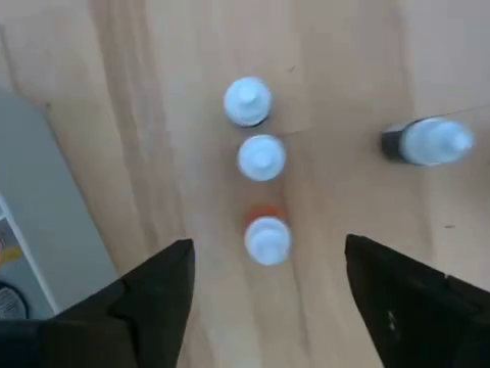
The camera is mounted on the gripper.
- I want to touch the tray @ x=42, y=194. How should I move, in my own frame?
- Left by 8.8 cm, then up by 0.8 cm, then forward by 2.5 cm.
- In this image, how far are the gripper's fingertips from the orange bottle @ x=265, y=237?
- Approx. 1.2 cm.
